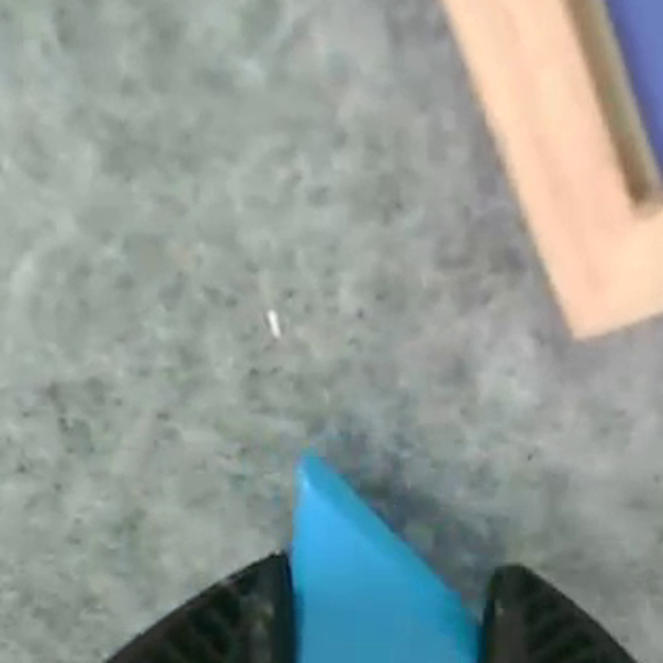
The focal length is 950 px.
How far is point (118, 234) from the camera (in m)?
0.10
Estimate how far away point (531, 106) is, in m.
0.08
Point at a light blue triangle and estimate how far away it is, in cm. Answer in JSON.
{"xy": [356, 632], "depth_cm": 11.1}
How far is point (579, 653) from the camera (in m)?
0.10
